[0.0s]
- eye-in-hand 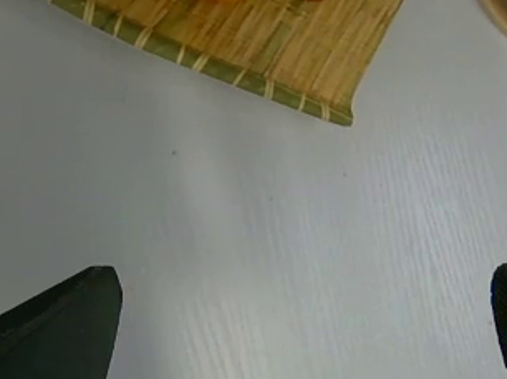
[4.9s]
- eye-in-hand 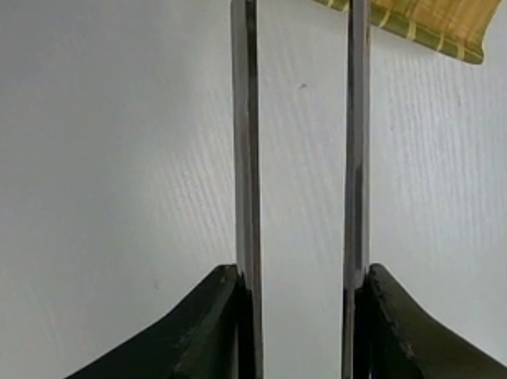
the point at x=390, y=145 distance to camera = 33.6 cm
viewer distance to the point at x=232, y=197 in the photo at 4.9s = 32.6 cm
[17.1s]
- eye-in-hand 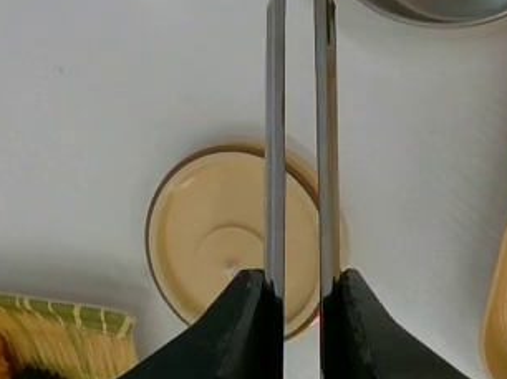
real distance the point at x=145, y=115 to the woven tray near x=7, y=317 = 15.3 cm
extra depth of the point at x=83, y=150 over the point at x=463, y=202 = 8.2 cm
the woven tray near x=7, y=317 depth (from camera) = 40.4 cm
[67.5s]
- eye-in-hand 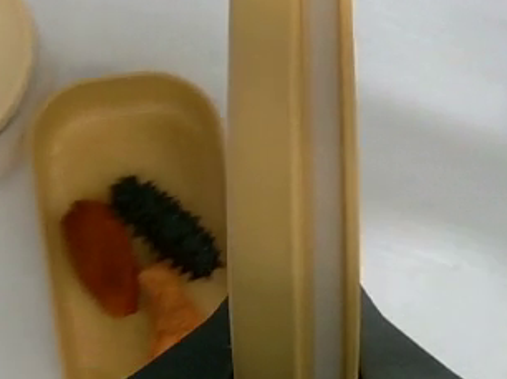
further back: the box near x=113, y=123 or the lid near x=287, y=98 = the box
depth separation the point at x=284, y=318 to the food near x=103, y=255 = 27.2 cm
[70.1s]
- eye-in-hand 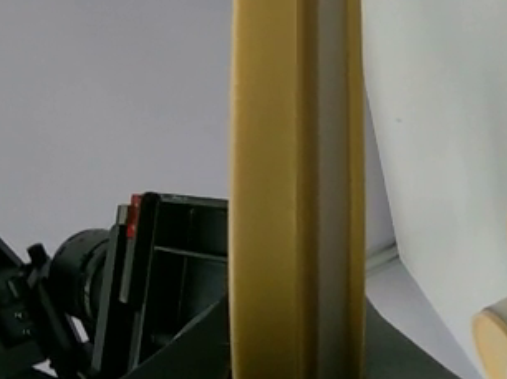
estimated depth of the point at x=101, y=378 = 29.4 cm
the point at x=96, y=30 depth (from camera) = 71.8 cm
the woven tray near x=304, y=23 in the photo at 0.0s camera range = 30.2 cm
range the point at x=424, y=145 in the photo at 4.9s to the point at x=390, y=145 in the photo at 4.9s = 2.0 cm
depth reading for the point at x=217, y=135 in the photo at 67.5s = 35.9 cm
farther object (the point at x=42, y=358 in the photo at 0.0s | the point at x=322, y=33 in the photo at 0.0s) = the point at x=322, y=33 in the photo at 0.0s
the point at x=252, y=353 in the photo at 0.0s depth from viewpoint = 32.3 cm
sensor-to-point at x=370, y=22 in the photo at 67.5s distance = 42.0 cm
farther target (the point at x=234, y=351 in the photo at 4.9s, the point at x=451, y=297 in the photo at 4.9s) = the point at x=451, y=297 in the photo at 4.9s
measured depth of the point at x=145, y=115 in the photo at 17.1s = 37.2 cm
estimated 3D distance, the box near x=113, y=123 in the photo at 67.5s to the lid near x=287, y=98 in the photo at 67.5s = 31.6 cm
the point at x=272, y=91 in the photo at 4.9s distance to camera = 31.8 cm
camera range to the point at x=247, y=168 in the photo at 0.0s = 32.1 cm
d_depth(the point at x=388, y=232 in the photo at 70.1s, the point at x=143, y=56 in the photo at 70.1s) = 24.8 cm
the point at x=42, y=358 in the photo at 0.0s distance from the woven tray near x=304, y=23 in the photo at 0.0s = 22.6 cm
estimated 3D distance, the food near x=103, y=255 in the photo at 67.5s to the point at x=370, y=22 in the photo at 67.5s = 22.4 cm
